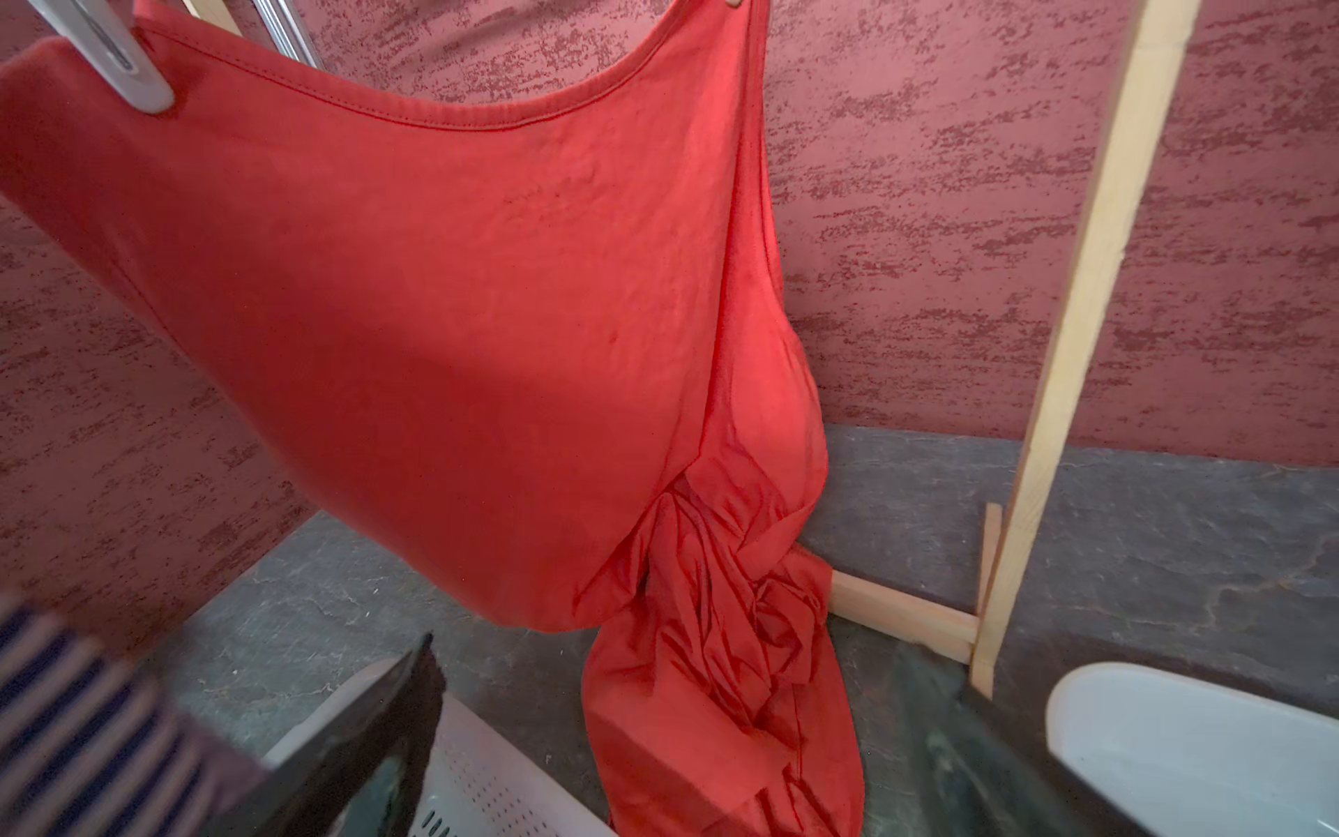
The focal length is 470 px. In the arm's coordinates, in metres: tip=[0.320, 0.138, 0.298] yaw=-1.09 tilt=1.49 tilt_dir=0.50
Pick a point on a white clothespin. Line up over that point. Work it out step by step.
White clothespin: pixel (109, 47)
Going straight down, the gripper lands: below the picture
Offset right in the picture ≈ -0.148 m
Offset up in the picture ≈ 0.128 m
Picture right, in the arm's axes = (cos(yaw), sin(yaw)) = (cos(-1.09), sin(-1.09)) = (0.462, -0.887)
Picture up, in the arm's axes = (-sin(yaw), cos(yaw)) = (0.887, 0.462)
Move = offset right × picture right + offset up × picture up = -0.148 × (0.462, -0.887) + 0.128 × (0.887, 0.462) = (0.045, 0.190) m
New position = tip + move = (0.320, 0.138) + (0.045, 0.190) = (0.365, 0.328) m
Distance to move = √(0.045² + 0.190²) = 0.195 m
Lined up before the move (within 0.02 m)? 0.195 ≥ 0.02, so no
